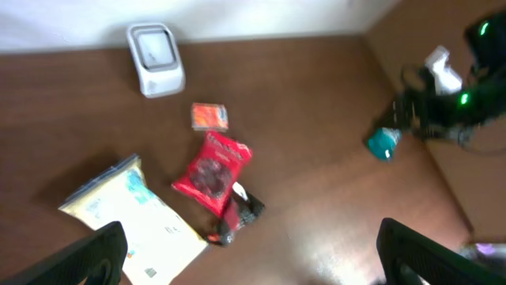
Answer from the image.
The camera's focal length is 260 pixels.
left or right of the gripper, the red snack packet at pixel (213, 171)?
Should be left.
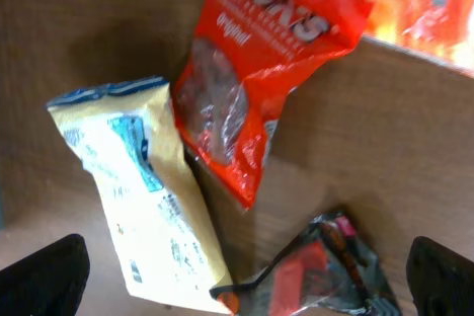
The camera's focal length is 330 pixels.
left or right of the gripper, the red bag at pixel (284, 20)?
Should be right.
